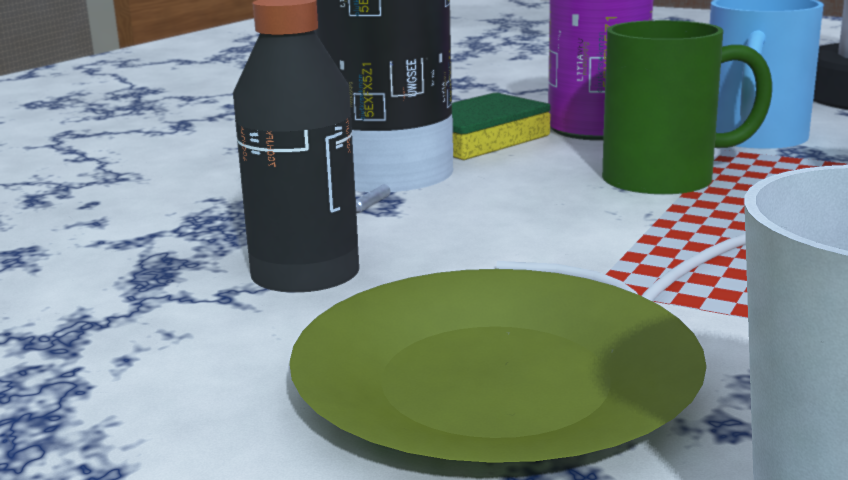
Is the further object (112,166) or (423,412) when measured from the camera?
(112,166)

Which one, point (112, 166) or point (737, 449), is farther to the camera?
point (112, 166)

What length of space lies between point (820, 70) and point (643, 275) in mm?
397

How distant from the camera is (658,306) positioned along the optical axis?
44.4 cm

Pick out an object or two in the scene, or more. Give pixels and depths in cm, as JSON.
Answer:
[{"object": "mug", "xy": [670, 104], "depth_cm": 61.3}, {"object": "plate", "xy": [497, 365], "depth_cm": 42.6}]

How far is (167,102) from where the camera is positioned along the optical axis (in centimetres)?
90.6

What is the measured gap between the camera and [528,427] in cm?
38.0

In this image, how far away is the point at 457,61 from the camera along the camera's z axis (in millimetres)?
1037

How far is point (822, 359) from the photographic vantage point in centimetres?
26.1

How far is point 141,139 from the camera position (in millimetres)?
792

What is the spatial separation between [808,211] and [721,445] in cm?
10.4

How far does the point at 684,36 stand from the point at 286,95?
300 millimetres

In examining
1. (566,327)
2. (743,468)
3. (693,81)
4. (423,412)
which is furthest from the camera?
(693,81)

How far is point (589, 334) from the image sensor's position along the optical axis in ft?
1.454

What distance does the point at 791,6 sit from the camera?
2.437ft

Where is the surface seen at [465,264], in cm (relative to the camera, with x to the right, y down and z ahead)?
(2.2, 1.3, 53.9)

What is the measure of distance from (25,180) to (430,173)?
0.278 m

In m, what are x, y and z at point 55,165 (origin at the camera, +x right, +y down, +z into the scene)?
(-0.262, -0.053, 0.733)
